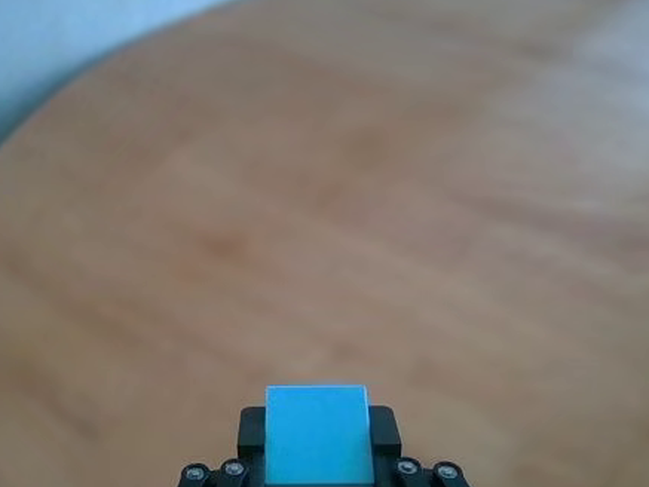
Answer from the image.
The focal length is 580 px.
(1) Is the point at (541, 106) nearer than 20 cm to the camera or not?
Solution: No
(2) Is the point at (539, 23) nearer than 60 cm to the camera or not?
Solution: Yes
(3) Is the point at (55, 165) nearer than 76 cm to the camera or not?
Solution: Yes
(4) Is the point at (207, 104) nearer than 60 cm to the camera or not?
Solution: Yes
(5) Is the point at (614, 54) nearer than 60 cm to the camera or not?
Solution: Yes
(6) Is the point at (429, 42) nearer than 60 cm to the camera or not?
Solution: Yes
